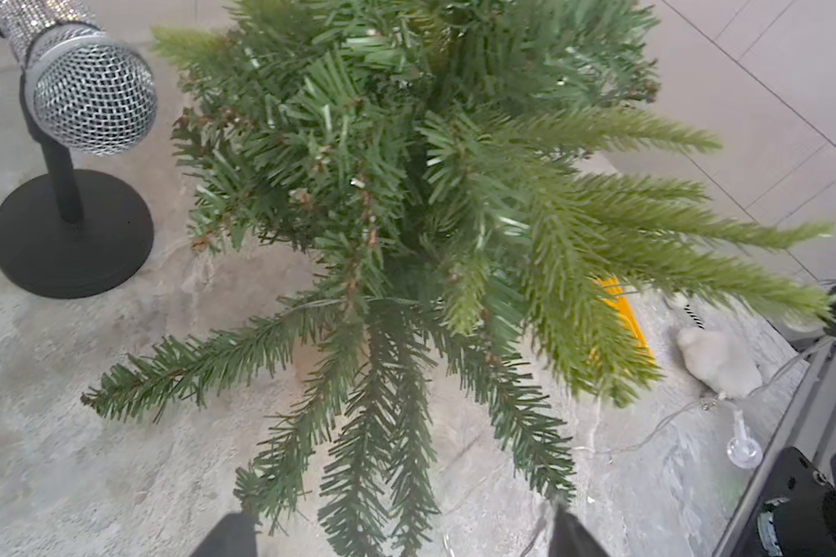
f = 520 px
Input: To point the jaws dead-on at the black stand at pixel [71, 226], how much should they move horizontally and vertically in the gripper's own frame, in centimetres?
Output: Go 26.4 centimetres to the left and 9.3 centimetres down.
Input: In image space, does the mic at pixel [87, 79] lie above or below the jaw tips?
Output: The mic at pixel [87, 79] appears above the jaw tips in the shot.
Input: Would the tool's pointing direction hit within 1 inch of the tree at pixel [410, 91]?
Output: no
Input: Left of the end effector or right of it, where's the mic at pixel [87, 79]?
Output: That's left.
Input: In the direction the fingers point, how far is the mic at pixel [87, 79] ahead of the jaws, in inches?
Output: 6.2 inches forward.
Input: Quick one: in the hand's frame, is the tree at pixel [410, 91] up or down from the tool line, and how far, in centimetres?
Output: The TCP, moving up or down in the end effector's frame to center on the tree at pixel [410, 91], needs to go 4.1 centimetres up.
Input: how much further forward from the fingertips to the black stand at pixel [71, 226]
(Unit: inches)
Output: Looks like 12.1 inches.
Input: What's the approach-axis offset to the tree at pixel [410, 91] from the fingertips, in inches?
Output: Approx. 5.8 inches.
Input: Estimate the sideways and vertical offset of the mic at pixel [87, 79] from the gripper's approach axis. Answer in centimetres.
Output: To line the gripper up with the mic at pixel [87, 79] in its own frame, it should move 13.2 centimetres to the left and 4.4 centimetres up.
